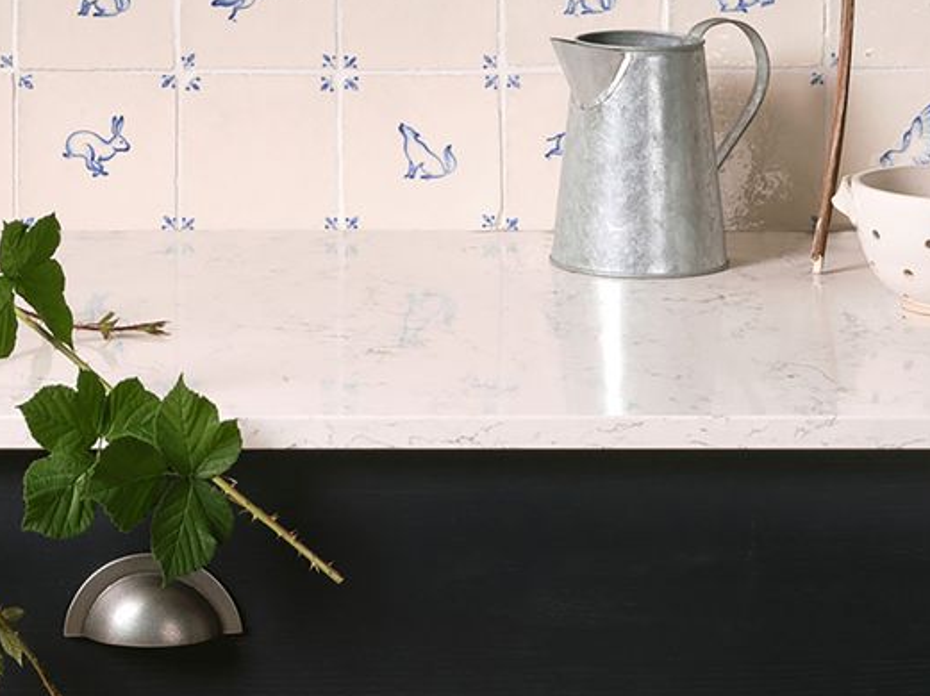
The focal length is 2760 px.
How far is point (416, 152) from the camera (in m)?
2.25
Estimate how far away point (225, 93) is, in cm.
225.1
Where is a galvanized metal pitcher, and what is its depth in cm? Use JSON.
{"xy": [643, 152], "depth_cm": 205.3}
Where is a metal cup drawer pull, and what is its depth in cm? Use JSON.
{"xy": [150, 607], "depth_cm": 169.5}
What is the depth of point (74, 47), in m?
2.25
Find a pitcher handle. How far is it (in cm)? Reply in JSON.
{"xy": [755, 82], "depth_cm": 213.2}
